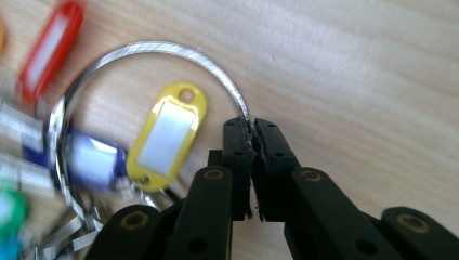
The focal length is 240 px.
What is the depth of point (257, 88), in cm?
10.8
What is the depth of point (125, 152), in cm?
10.8
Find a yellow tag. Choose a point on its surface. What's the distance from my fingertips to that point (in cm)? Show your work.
Where the fingertips would meet: at (247, 143), depth ≈ 11.2 cm
Yellow tag: at (157, 156), depth ≈ 10.7 cm
Forward = object depth - fingertip depth = 10.7 - 11.2 = -0.5 cm
Right of the fingertips ≈ -4.1 cm
Down from the fingertips ≈ 0.6 cm
Total distance = sqrt(forward^2 + right^2 + down^2) = sqrt((-0.5)^2 + (-4.1)^2 + 0.6^2) = 4.2 cm
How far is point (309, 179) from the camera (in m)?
0.070
